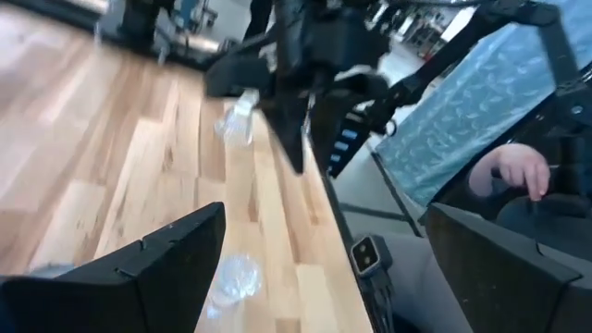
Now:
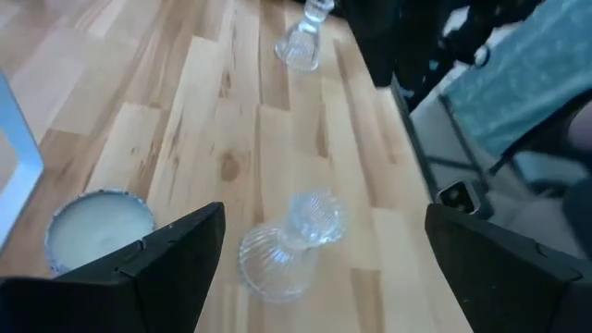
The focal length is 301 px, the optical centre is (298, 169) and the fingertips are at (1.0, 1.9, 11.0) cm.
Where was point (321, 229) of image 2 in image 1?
[241, 286]
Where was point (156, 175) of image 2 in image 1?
[100, 246]
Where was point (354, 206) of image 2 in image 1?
[280, 264]
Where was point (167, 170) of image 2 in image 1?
[111, 241]
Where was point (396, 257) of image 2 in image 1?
[316, 307]
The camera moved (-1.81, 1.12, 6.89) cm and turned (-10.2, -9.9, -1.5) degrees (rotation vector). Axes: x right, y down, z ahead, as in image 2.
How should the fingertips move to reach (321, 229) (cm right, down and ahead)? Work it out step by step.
In image 1: (241, 286)
Lens distortion: small
Without the rotation = (241, 286) rotated by (10.2, 9.9, 1.5) degrees = (293, 225)
Shift in x = 293 - 321 = -28 px
Pixels from centre = 293 - 298 = -5 px
Depth = (focal length * move right - pixels from centre * move ahead) / shift = (301 * (-1.81) - (-5) * 6.89) / (-28) = (-544.81 - (-34.45)) / (-28) = -510.36 / (-28) = 18.2 cm
Right of the camera = (x - centre x) * depth / focal length = (321 - 298) * 18.2 / 301 = 1.4 cm
Down from the camera = (y - centre y) * depth / focal length = (229 - 169) * 18.2 / 301 = 3.6 cm
From the fingertips = (right, down, depth) - fingertips = (1.4, 3.6, 18.2) - (1.0, 1.9, 11.0) = (0.4, 1.7, 7.2) cm
Between the fingers? no
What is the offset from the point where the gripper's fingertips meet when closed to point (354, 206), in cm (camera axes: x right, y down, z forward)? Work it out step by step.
In image 1: (280, 264)
Lens distortion: small
Without the rotation = (280, 264) rotated by (10.2, 9.9, 1.5) degrees = (330, 208)
Shift in x = 330 - 354 = -24 px
Pixels from centre = 330 - 298 = 32 px
Depth = (focal length * move right - pixels from centre * move ahead) / shift = (301 * (-1.81) - 32 * 6.89) / (-24) = (-544.81 - 220.48) / (-24) = -765.29 / (-24) = 31.9 cm
Right of the camera = (x - centre x) * depth / focal length = (354 - 298) * 31.9 / 301 = 5.9 cm
Down from the camera = (y - centre y) * depth / focal length = (206 - 169) * 31.9 / 301 = 3.9 cm
From the fingertips = (right, down, depth) - fingertips = (5.9, 3.9, 31.9) - (1.0, 1.9, 11.0) = (4.9, 2.0, 20.9) cm
Between the fingers? no
